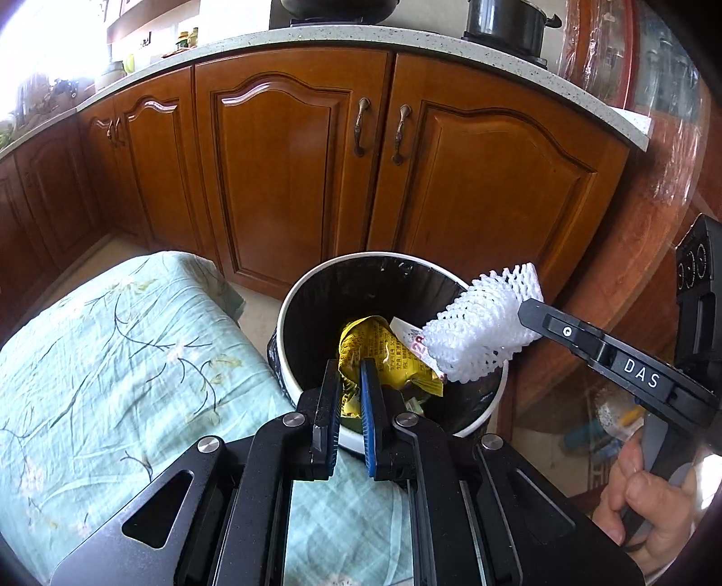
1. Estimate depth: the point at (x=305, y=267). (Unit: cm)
Around 68.8 cm.
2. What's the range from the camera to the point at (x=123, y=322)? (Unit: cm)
Around 22.2 cm.
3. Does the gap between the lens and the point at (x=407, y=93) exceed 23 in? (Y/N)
N.
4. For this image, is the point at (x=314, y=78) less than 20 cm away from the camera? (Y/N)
N.
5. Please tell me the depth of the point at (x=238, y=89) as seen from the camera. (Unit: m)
Around 0.418 m.
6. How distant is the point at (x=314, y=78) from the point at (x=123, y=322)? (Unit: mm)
Around 466 mm.
